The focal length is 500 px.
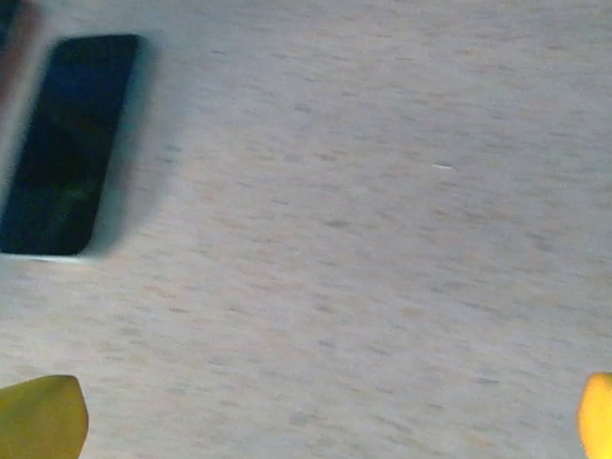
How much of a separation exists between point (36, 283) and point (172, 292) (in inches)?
3.23

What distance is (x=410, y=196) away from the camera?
25.5 centimetres

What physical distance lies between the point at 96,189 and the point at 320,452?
0.604 feet

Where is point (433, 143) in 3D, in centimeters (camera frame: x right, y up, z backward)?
(6.8, 4.6, -26.3)

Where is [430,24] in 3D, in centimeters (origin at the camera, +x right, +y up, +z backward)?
(7.4, 12.2, -28.9)

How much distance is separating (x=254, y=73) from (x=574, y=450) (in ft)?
0.836

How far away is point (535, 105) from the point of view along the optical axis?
0.851 feet

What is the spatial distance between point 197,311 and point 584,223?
19.7 centimetres

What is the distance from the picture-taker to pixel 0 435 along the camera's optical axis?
74mm

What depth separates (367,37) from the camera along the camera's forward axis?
294 mm

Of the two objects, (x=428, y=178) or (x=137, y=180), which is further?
(x=137, y=180)

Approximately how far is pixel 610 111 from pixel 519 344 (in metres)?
0.133

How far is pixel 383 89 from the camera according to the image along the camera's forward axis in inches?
11.02

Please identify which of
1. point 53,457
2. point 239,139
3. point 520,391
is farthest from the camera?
point 239,139

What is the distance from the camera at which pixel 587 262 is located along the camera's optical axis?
22.8 cm

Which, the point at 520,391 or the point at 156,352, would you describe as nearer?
the point at 520,391

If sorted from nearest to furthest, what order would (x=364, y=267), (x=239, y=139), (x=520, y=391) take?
(x=520, y=391) → (x=364, y=267) → (x=239, y=139)

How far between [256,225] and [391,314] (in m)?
0.085

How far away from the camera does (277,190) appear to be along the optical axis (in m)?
0.271

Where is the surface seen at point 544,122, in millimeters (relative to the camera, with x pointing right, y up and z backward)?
(126, 57, -255)

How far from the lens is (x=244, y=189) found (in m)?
0.275

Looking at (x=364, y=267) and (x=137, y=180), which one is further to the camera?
(x=137, y=180)

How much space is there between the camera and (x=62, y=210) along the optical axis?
28.1cm
